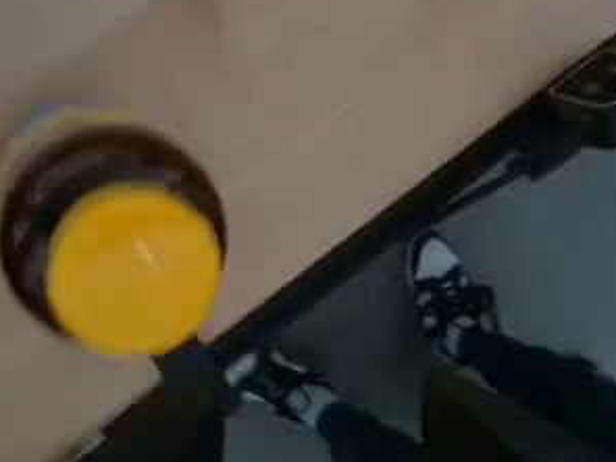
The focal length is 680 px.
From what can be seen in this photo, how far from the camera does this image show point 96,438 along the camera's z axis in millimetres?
338

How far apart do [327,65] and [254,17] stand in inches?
1.69

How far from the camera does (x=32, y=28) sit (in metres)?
0.276

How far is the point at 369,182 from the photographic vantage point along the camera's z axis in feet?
1.186

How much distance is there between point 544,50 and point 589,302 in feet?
4.684

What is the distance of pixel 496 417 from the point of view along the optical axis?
0.085 metres

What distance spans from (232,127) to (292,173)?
1.56 inches

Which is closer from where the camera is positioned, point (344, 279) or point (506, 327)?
point (344, 279)

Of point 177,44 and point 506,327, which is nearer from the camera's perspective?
point 177,44

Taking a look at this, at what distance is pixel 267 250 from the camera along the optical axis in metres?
0.348

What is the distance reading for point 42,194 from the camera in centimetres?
19.5

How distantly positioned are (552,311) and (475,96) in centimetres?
137.1

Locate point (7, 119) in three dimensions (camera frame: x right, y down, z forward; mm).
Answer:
(-127, -47, 282)

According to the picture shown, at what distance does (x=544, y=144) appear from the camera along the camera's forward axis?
0.368m

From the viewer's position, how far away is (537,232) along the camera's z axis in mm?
1537

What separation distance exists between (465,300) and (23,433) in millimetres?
1203

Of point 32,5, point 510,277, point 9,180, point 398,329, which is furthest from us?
point 510,277

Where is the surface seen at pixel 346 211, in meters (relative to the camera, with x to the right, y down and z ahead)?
(0.020, -0.010, 0.361)

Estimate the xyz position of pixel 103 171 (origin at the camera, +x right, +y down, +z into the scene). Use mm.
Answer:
(-60, -17, 196)

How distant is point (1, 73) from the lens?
0.276m

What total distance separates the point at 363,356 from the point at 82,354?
1087mm

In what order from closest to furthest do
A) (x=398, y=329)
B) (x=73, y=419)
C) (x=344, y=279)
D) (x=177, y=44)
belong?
(x=177, y=44), (x=73, y=419), (x=344, y=279), (x=398, y=329)

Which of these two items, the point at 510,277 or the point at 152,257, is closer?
the point at 152,257
